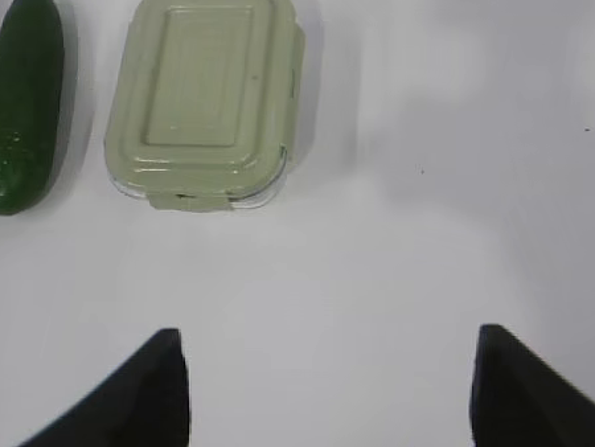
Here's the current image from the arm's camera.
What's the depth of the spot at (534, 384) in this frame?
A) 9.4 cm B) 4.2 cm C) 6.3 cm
A)
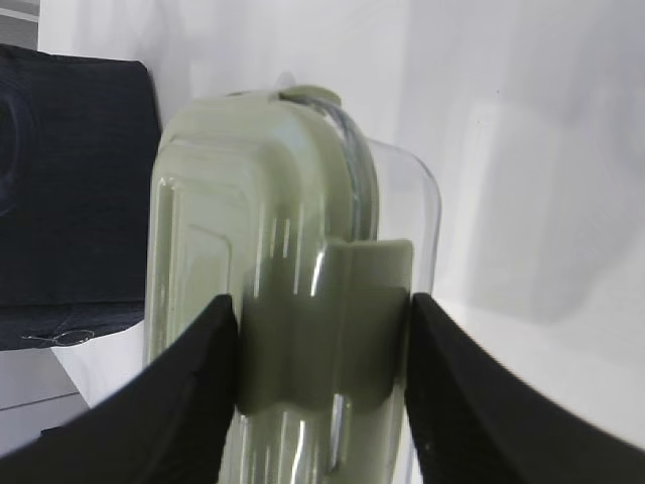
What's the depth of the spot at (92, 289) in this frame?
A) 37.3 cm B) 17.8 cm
A)
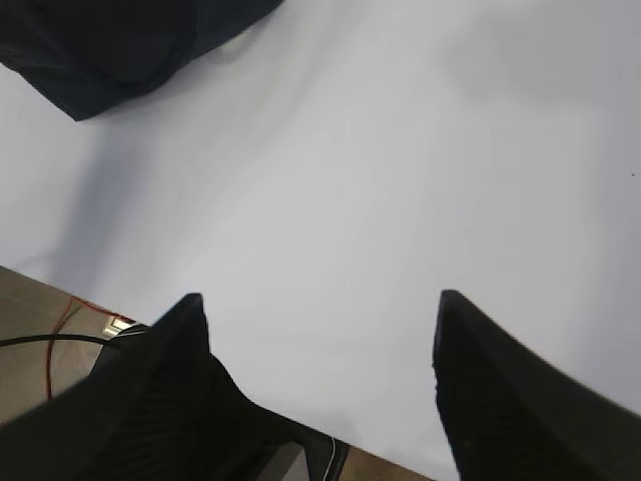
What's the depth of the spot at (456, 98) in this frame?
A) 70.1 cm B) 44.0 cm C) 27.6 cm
B)
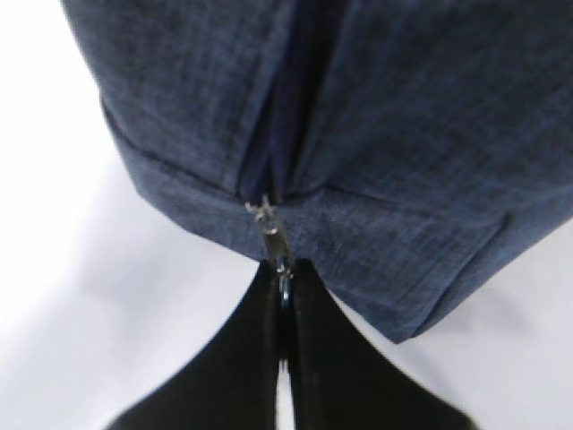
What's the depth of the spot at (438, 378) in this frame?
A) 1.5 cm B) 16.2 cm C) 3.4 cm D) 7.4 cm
B)
